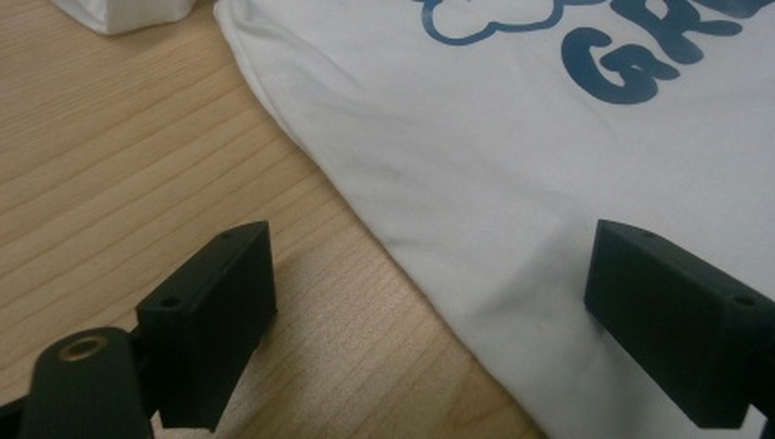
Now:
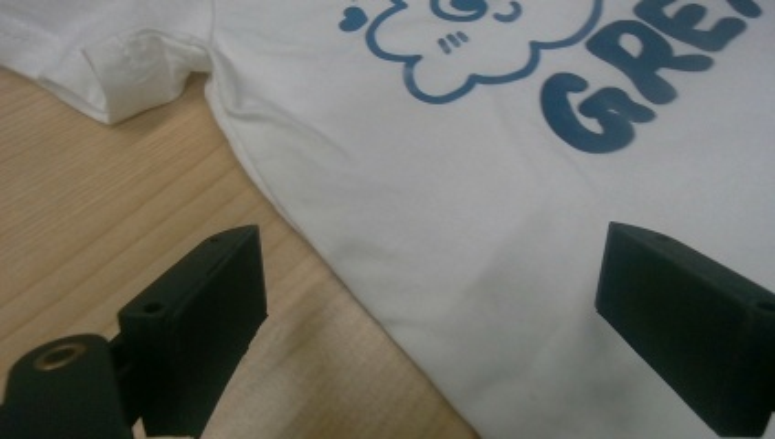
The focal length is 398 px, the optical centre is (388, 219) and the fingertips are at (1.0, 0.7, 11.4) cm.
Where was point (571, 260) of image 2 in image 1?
[586, 201]
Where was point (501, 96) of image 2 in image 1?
[521, 43]
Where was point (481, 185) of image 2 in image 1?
[495, 123]
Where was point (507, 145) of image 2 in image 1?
[524, 89]
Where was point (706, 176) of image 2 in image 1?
[730, 134]
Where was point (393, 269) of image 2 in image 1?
[400, 191]
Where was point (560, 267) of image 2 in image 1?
[574, 207]
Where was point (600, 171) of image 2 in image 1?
[620, 120]
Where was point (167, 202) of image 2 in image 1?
[158, 116]
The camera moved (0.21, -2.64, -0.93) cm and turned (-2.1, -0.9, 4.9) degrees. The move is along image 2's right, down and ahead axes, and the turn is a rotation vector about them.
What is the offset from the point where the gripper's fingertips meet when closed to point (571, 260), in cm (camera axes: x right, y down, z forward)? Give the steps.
Same point in image 1: (586, 201)
Lens distortion: small
Corrected for the turn = (586, 201) rotated by (2.1, 0.9, -4.9) degrees = (592, 169)
Parallax in y = 169 - 260 = -91 px
Pixels from centre = 169 - 219 = -50 px
Depth = (focal length × move down - pixels from centre × move ahead) / parallax = (398 × (-2.64) - (-50) × (-0.93)) / (-91) = (-1050.72 - 46.5) / (-91) = -1097.22 / (-91) = 12.1 cm
Right of the camera = (x - centre x) × depth / focal length = (571 - 388) × 12.1 / 398 = 5.6 cm
Down from the camera = (y - centre y) × depth / focal length = (260 - 219) × 12.1 / 398 = 1.2 cm
Offset = (right, down, depth) - fingertips = (5.6, 1.2, 12.1) - (1.0, 0.7, 11.4) = (4.6, 0.5, 0.7) cm
Is that point where the fingertips would close? maybe
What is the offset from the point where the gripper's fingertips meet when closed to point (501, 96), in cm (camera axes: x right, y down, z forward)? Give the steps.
Same point in image 1: (521, 43)
Lens distortion: small
Corrected for the turn = (521, 43) rotated by (2.1, 0.9, -4.9) degrees = (514, 13)
Parallax in y = 13 - 96 = -83 px
Pixels from centre = 13 - 219 = -206 px
Depth = (focal length × move down - pixels from centre × move ahead) / parallax = (398 × (-2.64) - (-206) × (-0.93)) / (-83) = (-1050.72 - 191.58) / (-83) = -1242.3 / (-83) = 15.0 cm
Right of the camera = (x - centre x) × depth / focal length = (501 - 388) × 15.0 / 398 = 4.3 cm
Down from the camera = (y - centre y) × depth / focal length = (96 - 219) × 15.0 / 398 = -4.6 cm
Offset = (right, down, depth) - fingertips = (4.3, -4.6, 15.0) - (1.0, 0.7, 11.4) = (3.3, -5.3, 3.6) cm
Is that point where the fingertips would close? no
